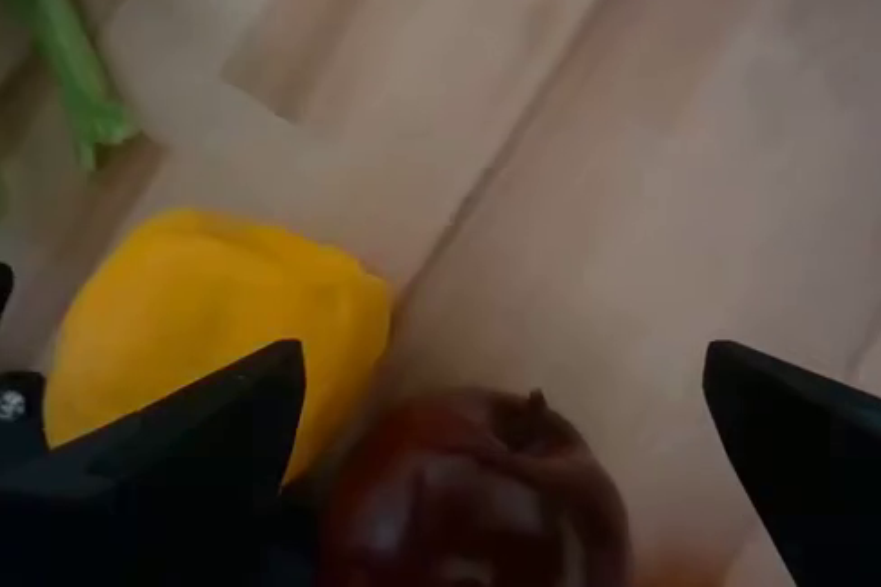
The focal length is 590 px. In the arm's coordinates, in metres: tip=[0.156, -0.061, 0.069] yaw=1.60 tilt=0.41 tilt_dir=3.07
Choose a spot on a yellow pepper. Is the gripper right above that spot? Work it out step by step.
Yellow pepper: pixel (203, 326)
Where the gripper would land: (480, 341)
Offset right in the picture ≈ -0.065 m
Offset up in the picture ≈ 0.008 m
Picture right, in the arm's axes = (cos(yaw), sin(yaw)) = (cos(1.60), sin(1.60)) = (-0.029, 1.000)
Picture up, in the arm's axes = (-sin(yaw), cos(yaw)) = (-1.000, -0.029)
Move = offset right × picture right + offset up × picture up = -0.065 × (-0.029, 1.000) + 0.008 × (-1.000, -0.029) = (-0.006, -0.065) m
Goal = tip + move = (0.156, -0.061) + (-0.006, -0.065) = (0.150, -0.126) m
Length of the move = √((-0.006)² + (-0.065)²) = 0.065 m
Lined up (within 0.02 m)? 0.065 ≥ 0.02, so no
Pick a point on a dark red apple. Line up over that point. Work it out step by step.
Dark red apple: pixel (473, 488)
Where the gripper would land: (480, 341)
Offset right in the picture ≈ -0.007 m
Offset up in the picture ≈ -0.027 m
Picture right, in the arm's axes = (cos(yaw), sin(yaw)) = (cos(1.60), sin(1.60)) = (-0.029, 1.000)
Picture up, in the arm's axes = (-sin(yaw), cos(yaw)) = (-1.000, -0.029)
Move = offset right × picture right + offset up × picture up = -0.007 × (-0.029, 1.000) + (-0.027) × (-1.000, -0.029) = (0.027, -0.006) m
Goal = tip + move = (0.156, -0.061) + (0.027, -0.006) = (0.183, -0.067) m
Length of the move = √(0.027² + (-0.006)²) = 0.028 m
Lined up before the move (within 0.02 m)? 0.028 ≥ 0.02, so no
